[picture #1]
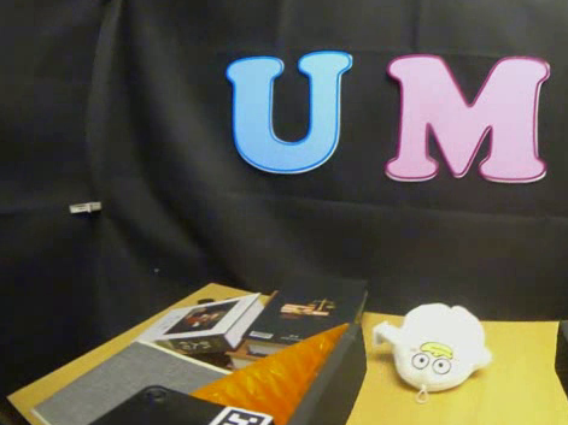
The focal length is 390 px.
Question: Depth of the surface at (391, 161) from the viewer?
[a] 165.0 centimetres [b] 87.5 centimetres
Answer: [b]

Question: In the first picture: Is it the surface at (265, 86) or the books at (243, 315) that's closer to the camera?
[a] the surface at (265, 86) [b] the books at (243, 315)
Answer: [b]

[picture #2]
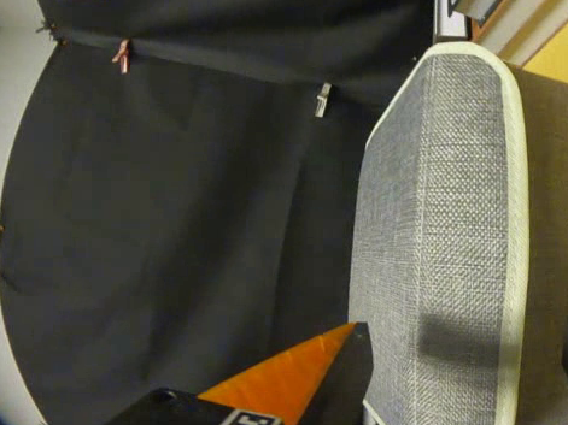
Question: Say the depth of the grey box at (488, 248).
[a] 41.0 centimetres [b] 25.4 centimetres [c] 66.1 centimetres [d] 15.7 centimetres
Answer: [d]

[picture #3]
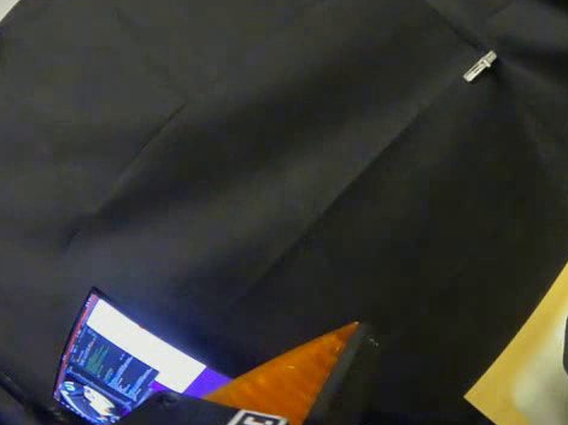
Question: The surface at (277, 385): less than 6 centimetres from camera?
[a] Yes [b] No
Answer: [b]

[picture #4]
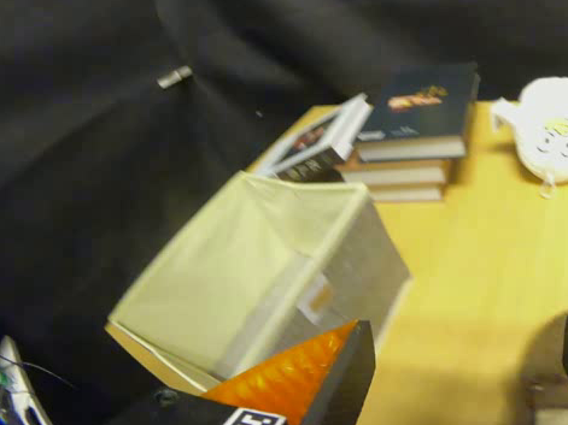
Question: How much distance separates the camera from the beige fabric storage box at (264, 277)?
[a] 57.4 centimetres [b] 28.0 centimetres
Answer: [a]

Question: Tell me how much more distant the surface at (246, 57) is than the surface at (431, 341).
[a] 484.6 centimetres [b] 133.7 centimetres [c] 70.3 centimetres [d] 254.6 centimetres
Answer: [c]

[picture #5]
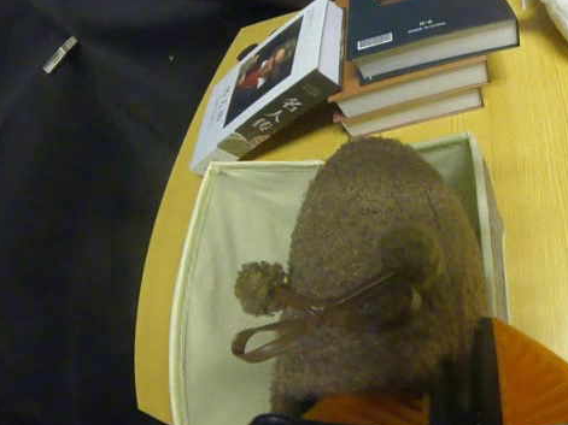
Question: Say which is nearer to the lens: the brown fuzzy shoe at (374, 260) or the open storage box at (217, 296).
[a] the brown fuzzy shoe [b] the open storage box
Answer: [a]

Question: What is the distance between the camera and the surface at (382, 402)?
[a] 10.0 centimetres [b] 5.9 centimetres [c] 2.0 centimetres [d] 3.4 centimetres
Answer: [a]

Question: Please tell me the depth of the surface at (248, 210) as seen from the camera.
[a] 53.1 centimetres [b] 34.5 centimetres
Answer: [b]

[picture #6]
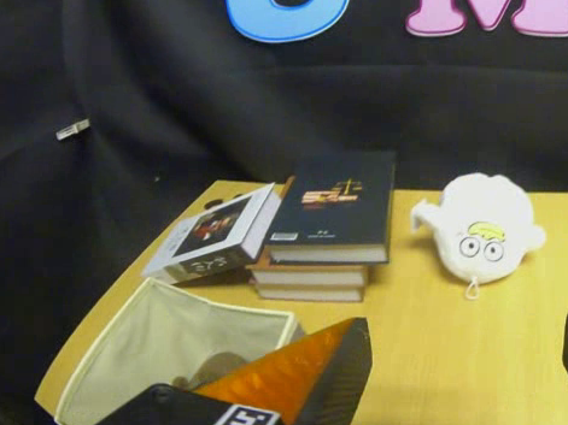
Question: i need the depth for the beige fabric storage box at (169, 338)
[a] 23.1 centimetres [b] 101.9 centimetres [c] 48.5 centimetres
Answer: [c]

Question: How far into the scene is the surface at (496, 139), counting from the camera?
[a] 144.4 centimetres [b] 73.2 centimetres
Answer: [b]

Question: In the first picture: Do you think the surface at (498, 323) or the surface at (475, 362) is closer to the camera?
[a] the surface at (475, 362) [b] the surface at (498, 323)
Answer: [a]

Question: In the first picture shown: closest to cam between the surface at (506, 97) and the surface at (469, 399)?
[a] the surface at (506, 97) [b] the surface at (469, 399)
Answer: [b]

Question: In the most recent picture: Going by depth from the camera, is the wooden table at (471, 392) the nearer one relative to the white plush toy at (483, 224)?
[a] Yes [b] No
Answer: [a]

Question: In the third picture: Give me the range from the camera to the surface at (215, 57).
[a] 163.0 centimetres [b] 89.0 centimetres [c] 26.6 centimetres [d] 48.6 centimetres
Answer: [b]

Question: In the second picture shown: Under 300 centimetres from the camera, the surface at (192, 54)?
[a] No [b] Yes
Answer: [b]

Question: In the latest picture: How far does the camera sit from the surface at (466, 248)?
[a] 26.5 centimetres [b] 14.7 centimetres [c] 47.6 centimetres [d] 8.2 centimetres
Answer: [c]

